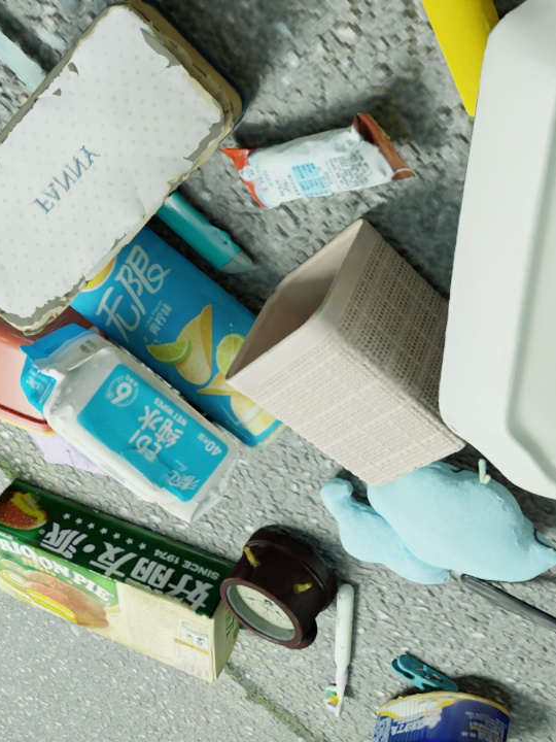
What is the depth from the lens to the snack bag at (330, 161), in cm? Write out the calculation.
Opposite edges: (241, 181), (392, 143)
True size parallel to the image plane ≈ 7.9 cm
Size in pixels = √((392 − 241)² + (181 − 143)²) = 156 px
Focal length ≈ 940 px
Distance = focal length × true size ÷ size in pixels = 940 × 7.9 ÷ 156 = 47.6 cm
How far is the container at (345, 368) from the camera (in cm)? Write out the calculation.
Opposite edges: (282, 279), (456, 453)
True size parallel to the image plane ≈ 13.5 cm
Size in pixels = √((456 − 282)² + (453 − 279)²) = 246 px
Distance = focal length × true size ÷ size in pixels = 940 × 13.5 ÷ 246 = 51.6 cm
